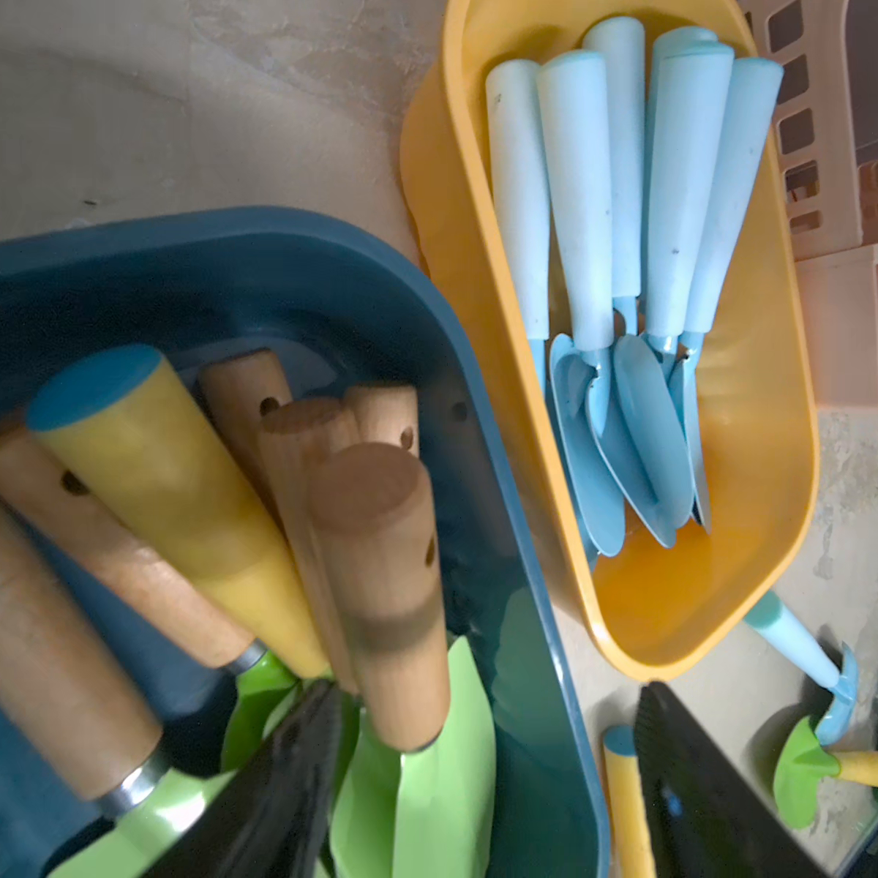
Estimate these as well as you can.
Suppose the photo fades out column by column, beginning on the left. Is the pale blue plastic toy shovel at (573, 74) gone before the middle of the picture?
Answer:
No
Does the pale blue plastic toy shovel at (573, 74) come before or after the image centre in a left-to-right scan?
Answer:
After
